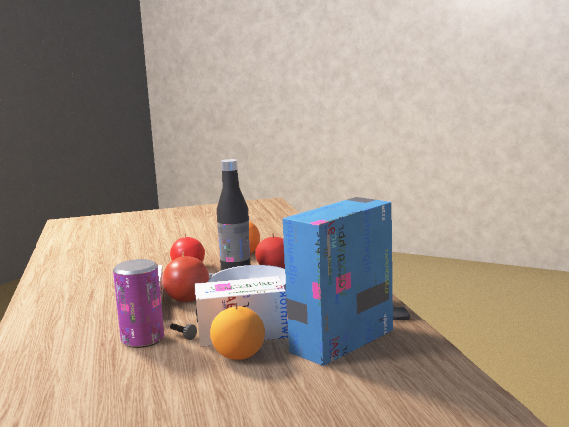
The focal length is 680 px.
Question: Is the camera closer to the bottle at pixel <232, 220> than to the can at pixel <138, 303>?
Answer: no

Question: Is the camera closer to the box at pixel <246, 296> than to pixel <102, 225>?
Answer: yes

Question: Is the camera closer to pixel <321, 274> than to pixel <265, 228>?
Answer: yes

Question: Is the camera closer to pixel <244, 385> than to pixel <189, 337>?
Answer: yes

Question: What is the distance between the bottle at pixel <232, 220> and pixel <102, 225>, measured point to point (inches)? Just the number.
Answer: 25.9

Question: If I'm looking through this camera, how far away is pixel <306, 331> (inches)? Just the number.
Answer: 37.6

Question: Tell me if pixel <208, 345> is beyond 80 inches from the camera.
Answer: no

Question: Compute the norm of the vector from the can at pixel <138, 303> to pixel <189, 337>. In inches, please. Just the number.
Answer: 3.9

